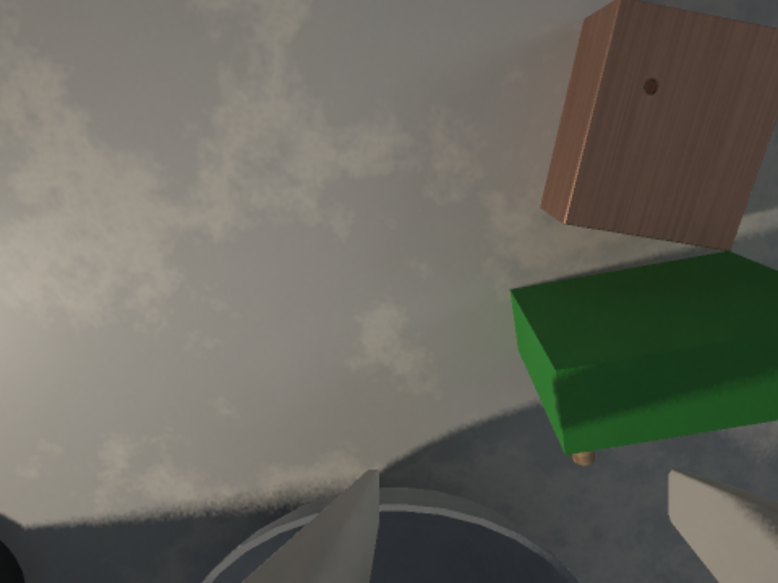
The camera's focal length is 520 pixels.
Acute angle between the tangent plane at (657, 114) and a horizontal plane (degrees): 0
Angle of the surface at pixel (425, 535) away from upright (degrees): 89
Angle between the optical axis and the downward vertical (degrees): 18
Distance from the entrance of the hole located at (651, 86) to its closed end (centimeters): 0.3
